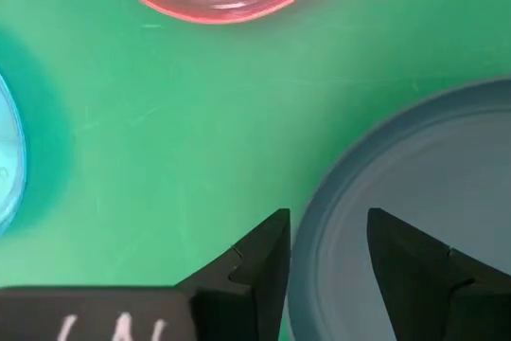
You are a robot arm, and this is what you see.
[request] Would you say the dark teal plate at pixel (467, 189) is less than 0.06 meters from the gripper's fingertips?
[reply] No.
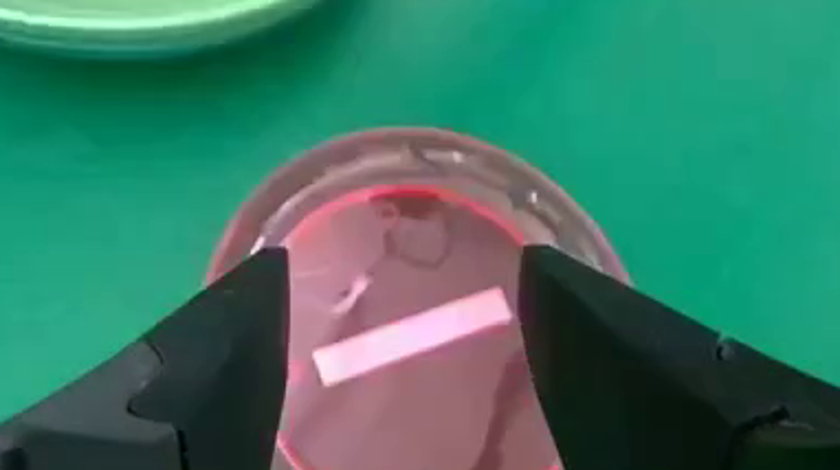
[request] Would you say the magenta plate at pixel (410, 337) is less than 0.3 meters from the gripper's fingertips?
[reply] Yes.
